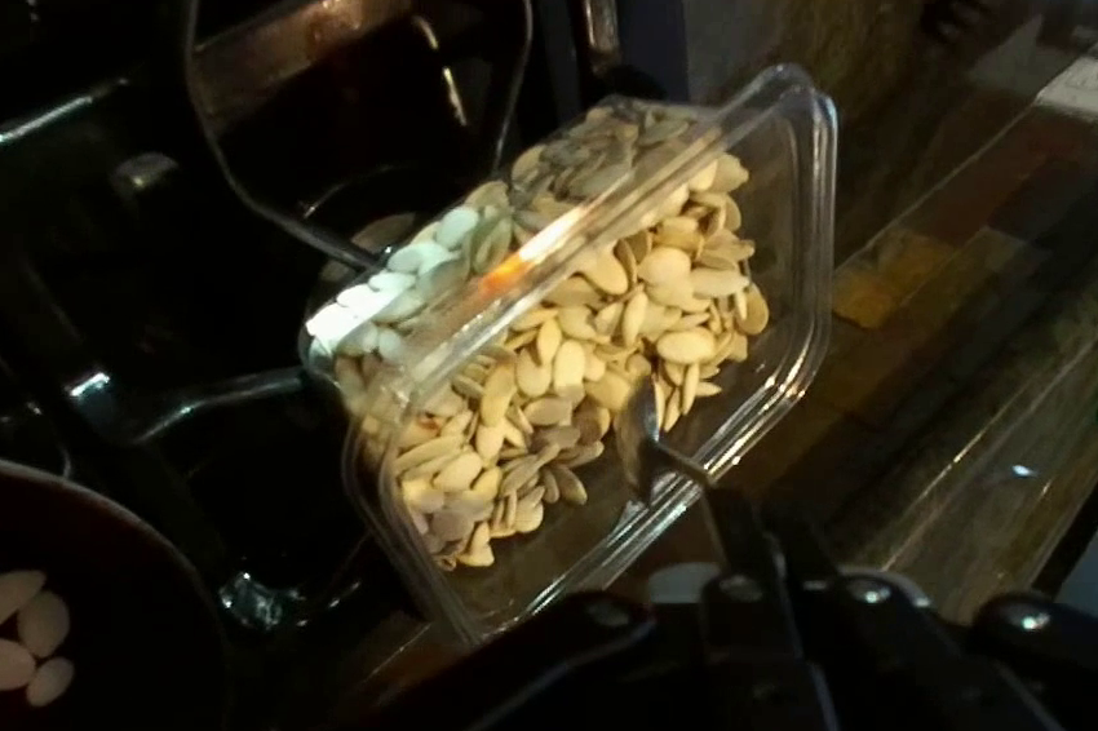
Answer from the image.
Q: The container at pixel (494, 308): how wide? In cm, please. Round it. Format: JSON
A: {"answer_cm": 18}
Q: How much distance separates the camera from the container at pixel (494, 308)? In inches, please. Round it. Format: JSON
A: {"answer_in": 10}
